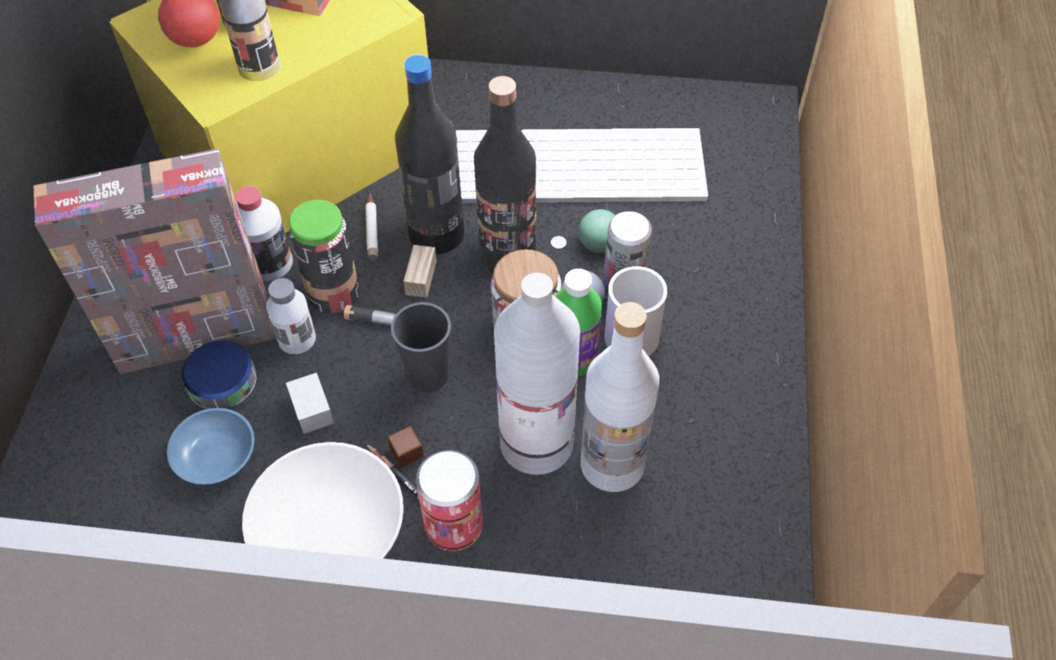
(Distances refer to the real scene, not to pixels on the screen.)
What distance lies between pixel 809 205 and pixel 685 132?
205mm

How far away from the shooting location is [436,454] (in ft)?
3.88

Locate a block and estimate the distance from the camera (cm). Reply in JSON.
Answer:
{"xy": [309, 403], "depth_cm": 132.1}

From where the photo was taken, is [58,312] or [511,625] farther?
[58,312]

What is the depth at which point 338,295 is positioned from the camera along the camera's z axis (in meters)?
1.41

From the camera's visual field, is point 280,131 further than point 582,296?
Yes

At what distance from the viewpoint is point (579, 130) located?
1602mm

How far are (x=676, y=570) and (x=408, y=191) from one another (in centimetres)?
56.9

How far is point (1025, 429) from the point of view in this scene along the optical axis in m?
2.12

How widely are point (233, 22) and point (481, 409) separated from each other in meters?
0.54

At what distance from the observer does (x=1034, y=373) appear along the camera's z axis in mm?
2191

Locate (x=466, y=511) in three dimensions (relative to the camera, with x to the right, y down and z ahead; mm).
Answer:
(-65, 192, 1174)

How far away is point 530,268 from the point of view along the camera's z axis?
4.394 ft

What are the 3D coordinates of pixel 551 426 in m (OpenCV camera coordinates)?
(0.026, 0.106, 1.216)

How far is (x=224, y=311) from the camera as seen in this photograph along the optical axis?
134.4 centimetres

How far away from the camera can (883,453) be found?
1.06m

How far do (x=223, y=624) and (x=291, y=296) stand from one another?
23.27 inches

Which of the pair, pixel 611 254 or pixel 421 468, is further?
pixel 611 254
